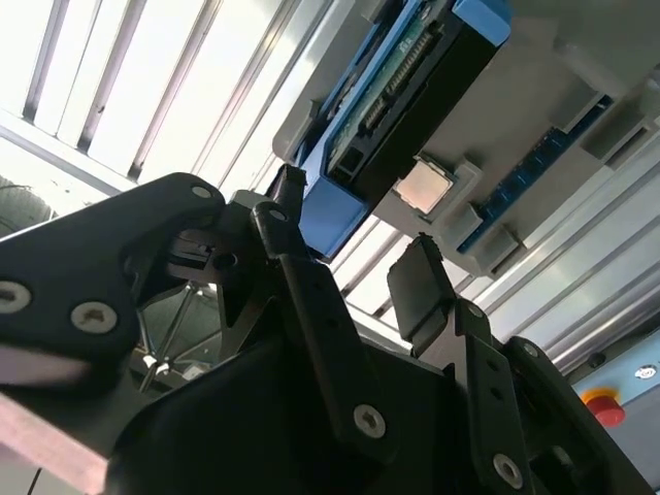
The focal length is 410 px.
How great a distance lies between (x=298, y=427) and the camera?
66 millimetres

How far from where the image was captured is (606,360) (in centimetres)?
37.1

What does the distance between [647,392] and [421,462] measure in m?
0.431

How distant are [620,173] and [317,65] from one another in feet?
0.779

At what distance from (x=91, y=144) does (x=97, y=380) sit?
30.0 centimetres

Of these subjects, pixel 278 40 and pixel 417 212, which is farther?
pixel 417 212

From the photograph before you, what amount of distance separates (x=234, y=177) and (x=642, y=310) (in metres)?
0.382

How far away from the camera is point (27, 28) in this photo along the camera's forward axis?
0.265 metres

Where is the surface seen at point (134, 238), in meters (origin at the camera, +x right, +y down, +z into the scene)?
(-0.038, -0.001, 0.080)

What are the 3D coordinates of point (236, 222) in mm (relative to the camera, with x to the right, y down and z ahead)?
(-23, -6, 105)

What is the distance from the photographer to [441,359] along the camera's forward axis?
10.4cm

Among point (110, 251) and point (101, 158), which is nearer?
point (110, 251)

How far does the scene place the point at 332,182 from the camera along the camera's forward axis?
0.471 feet

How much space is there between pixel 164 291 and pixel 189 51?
0.765 ft

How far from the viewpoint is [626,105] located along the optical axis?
0.869 feet

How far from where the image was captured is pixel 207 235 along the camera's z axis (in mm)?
99

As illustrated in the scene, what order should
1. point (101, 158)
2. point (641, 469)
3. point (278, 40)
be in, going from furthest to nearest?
point (641, 469) → point (101, 158) → point (278, 40)

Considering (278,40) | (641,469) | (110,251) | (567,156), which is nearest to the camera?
(110,251)

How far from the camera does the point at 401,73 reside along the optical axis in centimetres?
12.9

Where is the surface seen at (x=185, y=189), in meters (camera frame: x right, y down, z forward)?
(-0.035, -0.014, 0.100)

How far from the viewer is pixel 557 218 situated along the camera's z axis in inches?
12.75

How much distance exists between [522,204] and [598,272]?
11.0 centimetres
